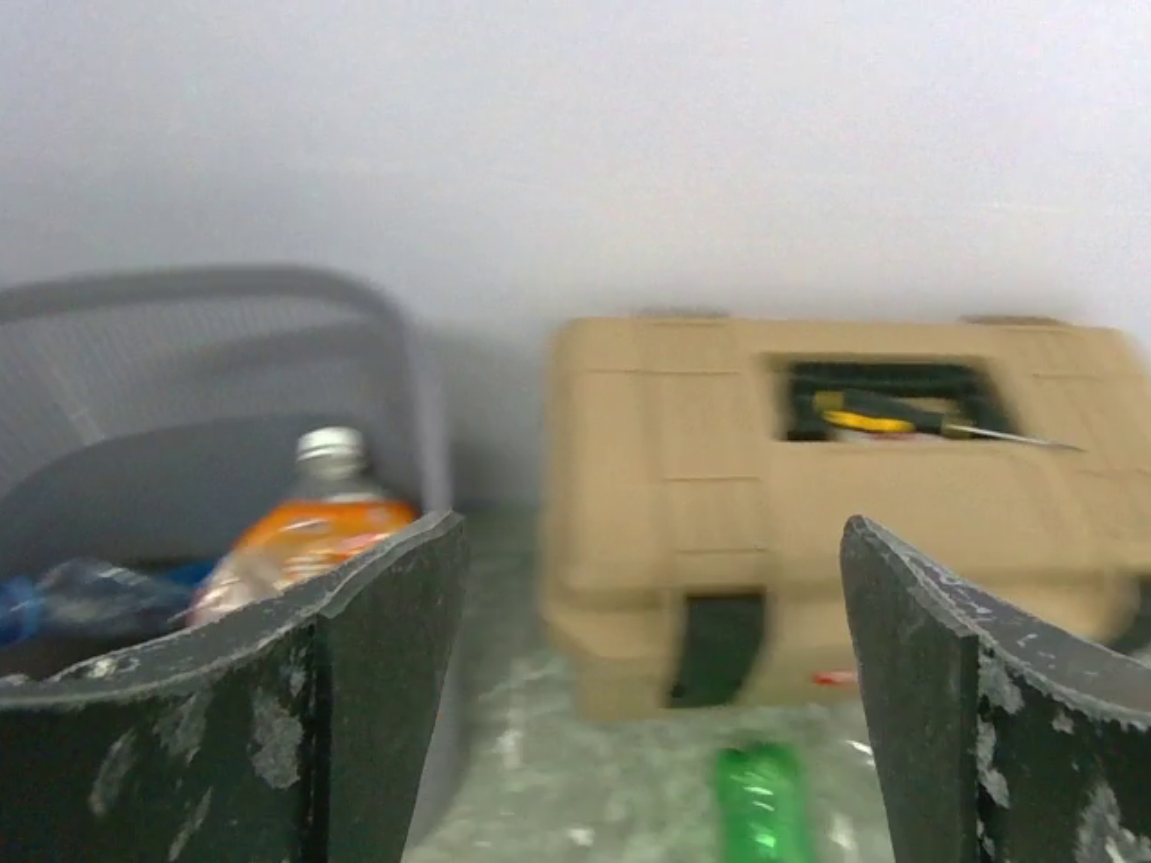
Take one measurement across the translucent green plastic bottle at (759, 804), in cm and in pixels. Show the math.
Physical size ~ 5.4 cm
Endpoints: (719, 808), (804, 801)
Size in the image = sqrt((804 - 719)**2 + (808 - 801)**2) = 85 px
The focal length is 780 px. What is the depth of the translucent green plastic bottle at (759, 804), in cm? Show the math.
Distance from the camera = focal length * physical size / size in the image = 780 * 5.4 / 85 = 49.6 cm
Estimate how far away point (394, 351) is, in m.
0.40
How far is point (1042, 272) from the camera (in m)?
0.56
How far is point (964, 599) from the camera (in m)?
0.10
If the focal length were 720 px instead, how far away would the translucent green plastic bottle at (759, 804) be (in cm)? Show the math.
Distance from the camera = focal length * physical size / size in the image = 720 * 5.4 / 85 = 45.7 cm
